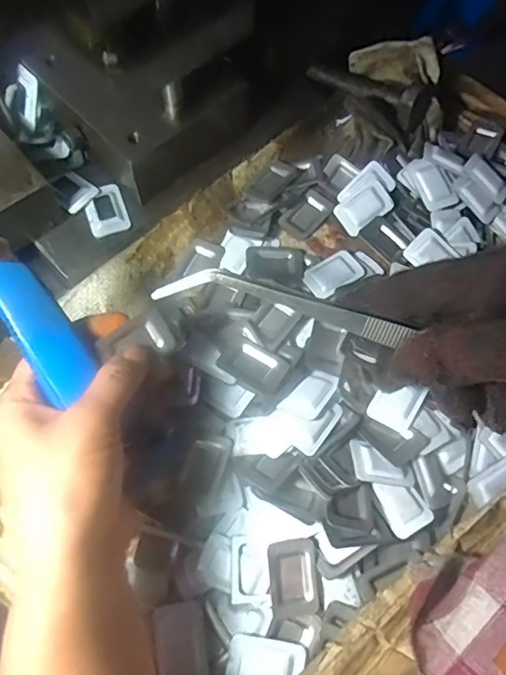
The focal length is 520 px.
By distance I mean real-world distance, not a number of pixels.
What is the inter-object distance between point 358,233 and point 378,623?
249mm

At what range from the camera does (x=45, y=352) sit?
0.818 ft

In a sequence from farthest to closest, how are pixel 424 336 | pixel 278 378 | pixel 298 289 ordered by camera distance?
1. pixel 298 289
2. pixel 278 378
3. pixel 424 336

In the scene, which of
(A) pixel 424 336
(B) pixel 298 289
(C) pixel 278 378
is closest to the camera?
(A) pixel 424 336

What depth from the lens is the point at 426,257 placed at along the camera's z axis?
0.365 meters

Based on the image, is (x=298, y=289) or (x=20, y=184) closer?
(x=20, y=184)

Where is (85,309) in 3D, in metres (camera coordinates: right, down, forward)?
(-0.110, -0.018, 0.342)

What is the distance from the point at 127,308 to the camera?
351 mm

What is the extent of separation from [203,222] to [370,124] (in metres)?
0.139

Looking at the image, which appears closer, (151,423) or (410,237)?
(151,423)

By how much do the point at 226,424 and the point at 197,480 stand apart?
0.037 m

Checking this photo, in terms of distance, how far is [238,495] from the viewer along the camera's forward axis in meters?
0.298

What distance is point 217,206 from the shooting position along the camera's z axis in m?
0.376

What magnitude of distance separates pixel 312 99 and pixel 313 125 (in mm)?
19

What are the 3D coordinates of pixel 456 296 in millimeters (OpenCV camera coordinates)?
(98, -20, 249)

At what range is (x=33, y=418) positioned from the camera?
9.23 inches

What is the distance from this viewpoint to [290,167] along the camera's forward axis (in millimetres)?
389

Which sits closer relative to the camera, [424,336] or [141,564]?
[424,336]

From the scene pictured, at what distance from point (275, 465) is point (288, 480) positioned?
0.011 m

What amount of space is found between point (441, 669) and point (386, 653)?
38 millimetres

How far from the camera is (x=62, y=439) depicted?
0.221 m

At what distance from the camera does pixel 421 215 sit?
378 millimetres

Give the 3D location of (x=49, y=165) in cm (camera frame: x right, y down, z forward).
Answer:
(-14.2, -12.0, 36.2)
